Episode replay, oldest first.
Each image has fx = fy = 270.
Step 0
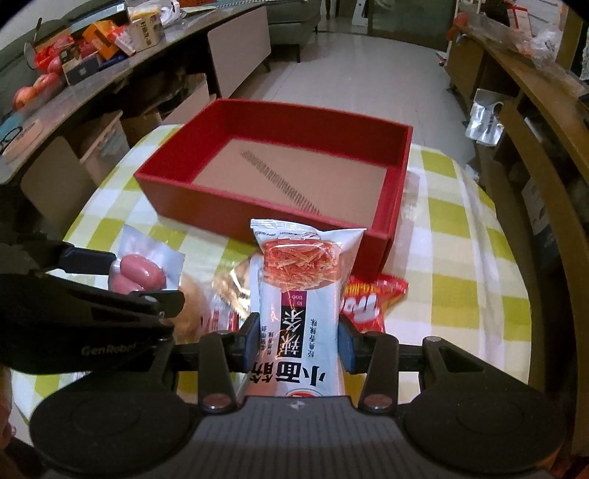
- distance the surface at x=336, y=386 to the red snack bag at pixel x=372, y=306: 102 mm
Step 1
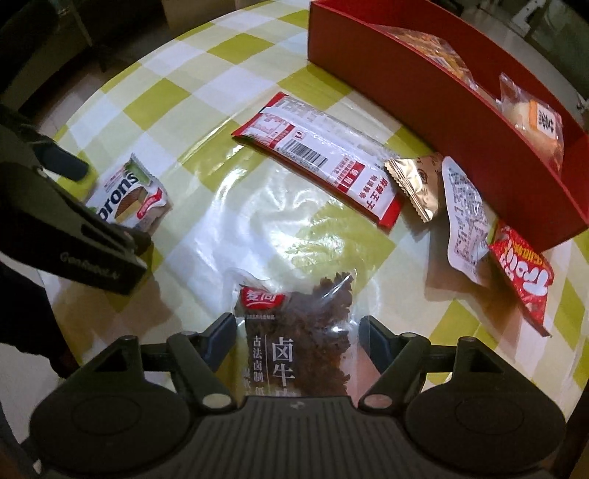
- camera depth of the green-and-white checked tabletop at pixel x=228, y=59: 222 mm
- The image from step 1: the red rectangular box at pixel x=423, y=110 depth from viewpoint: 173 mm
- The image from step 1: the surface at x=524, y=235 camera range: 164 mm
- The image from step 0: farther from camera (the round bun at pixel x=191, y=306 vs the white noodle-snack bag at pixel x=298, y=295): the round bun
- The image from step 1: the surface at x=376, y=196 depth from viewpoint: 171 mm
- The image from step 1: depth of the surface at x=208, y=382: 63 mm
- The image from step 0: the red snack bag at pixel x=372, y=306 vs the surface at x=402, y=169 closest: the red snack bag at pixel x=372, y=306
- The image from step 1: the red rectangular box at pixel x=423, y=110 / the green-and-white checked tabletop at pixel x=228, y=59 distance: 196 mm
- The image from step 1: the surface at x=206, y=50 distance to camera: 229 mm
